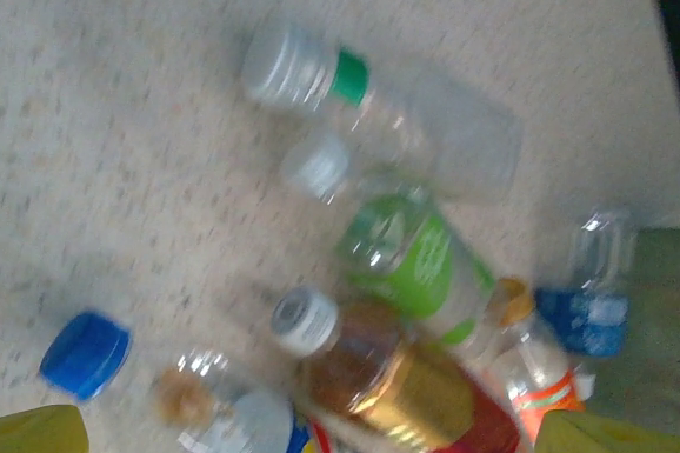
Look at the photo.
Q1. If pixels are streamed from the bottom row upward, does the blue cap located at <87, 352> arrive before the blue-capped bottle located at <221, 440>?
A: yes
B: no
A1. B

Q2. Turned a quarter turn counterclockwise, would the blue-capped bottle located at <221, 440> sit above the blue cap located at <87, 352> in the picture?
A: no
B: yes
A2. B

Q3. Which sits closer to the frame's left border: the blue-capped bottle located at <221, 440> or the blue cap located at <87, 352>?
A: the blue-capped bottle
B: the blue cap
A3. B

